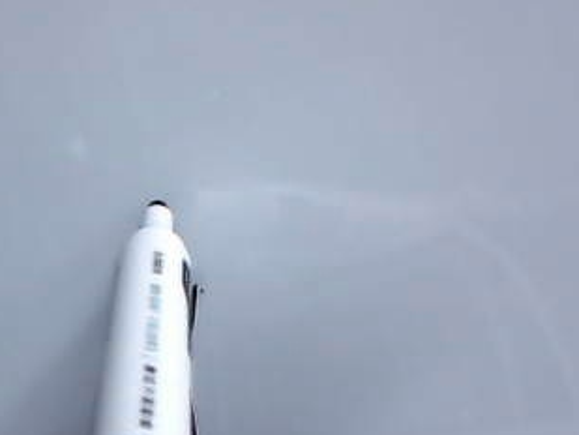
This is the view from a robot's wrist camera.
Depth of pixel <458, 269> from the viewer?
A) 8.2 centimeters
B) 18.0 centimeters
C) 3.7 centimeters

B

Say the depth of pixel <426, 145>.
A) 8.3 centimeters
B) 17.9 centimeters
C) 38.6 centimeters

B

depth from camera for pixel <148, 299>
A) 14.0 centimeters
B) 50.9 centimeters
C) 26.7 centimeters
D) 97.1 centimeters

A

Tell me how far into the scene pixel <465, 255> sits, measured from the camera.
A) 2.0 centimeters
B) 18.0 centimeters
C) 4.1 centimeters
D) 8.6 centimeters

B

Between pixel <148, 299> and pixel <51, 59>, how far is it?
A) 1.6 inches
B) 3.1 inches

B

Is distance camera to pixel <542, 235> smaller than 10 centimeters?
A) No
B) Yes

A

